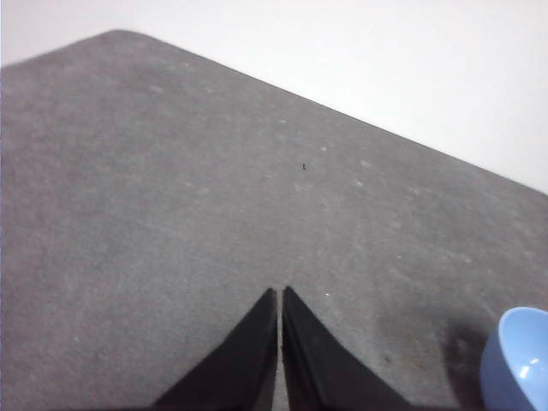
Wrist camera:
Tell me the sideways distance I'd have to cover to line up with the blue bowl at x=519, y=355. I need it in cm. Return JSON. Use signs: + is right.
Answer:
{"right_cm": 18.1}
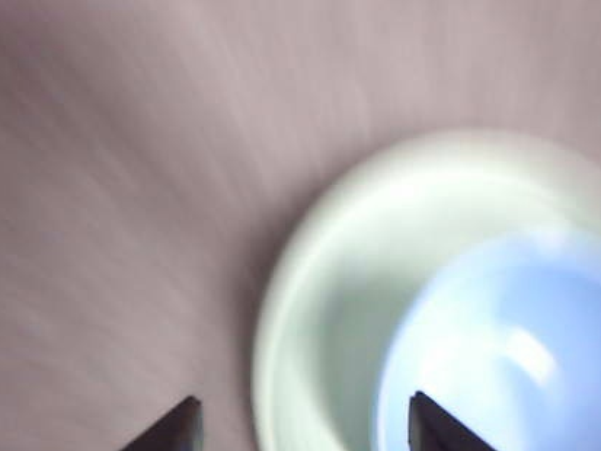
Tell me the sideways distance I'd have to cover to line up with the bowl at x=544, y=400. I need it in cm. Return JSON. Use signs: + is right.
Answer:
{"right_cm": 10.3}
